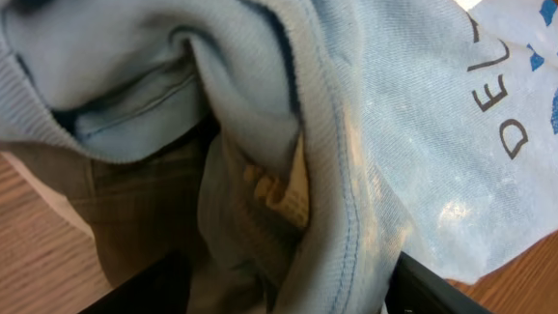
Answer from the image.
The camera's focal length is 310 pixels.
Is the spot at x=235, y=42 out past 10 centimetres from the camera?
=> no
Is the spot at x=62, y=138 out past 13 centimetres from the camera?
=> no
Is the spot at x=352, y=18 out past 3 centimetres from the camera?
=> yes
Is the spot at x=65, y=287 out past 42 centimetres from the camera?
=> no
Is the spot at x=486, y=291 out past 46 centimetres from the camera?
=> no
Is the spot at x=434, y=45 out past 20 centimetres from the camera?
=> no
